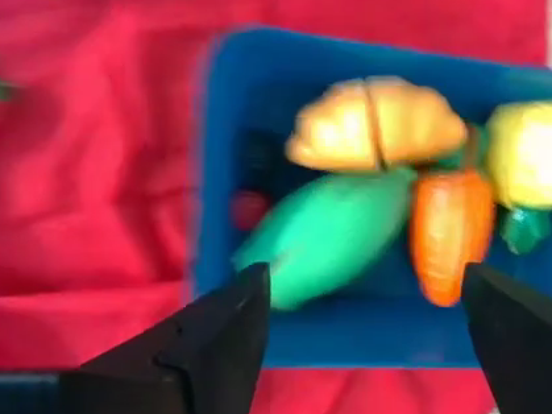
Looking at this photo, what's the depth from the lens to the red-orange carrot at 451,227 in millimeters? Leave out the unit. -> 190
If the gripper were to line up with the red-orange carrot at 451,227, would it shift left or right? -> right
